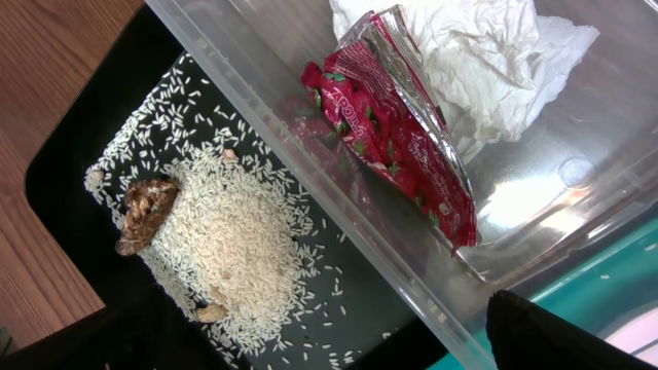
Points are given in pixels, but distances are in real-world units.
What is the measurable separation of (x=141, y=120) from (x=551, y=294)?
0.302m

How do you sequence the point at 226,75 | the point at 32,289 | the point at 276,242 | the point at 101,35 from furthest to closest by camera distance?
the point at 32,289
the point at 101,35
the point at 276,242
the point at 226,75

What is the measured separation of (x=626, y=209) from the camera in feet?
0.585

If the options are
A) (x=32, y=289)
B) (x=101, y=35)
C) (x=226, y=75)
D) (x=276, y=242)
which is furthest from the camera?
(x=32, y=289)

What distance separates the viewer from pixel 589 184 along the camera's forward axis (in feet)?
0.608

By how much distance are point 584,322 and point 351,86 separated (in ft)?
0.631

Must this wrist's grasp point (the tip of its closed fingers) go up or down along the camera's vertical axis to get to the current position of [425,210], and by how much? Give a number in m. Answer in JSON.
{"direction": "up", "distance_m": 0.022}

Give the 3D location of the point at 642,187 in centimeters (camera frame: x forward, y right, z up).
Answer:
(17.8, 16.8, -0.1)

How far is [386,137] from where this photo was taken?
0.173 metres

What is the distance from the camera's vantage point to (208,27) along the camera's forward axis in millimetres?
139

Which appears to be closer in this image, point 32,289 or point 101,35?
point 101,35

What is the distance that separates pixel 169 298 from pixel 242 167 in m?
0.127

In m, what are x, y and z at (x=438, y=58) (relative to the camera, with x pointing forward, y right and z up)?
(0.171, 0.056, 0.066)

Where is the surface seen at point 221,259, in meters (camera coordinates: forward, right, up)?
(0.248, -0.081, -0.055)

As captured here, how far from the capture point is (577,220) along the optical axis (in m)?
0.187

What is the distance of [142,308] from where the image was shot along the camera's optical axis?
8.2 cm

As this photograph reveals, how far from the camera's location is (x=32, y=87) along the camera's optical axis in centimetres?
28.6

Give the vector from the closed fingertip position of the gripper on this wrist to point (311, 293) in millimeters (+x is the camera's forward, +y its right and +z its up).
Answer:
(140, -13, -42)

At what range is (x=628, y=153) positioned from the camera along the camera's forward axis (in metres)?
0.180

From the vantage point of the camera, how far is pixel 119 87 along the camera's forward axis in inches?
9.28

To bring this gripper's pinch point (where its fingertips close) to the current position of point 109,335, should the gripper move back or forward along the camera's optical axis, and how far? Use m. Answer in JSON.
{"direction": "back", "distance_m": 0.025}

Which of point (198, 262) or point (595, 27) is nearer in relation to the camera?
point (595, 27)

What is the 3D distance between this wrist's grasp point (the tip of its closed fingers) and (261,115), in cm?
7.2

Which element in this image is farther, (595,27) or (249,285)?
(249,285)

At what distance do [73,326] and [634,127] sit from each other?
0.825ft

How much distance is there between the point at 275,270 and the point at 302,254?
25mm

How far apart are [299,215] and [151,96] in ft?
0.482
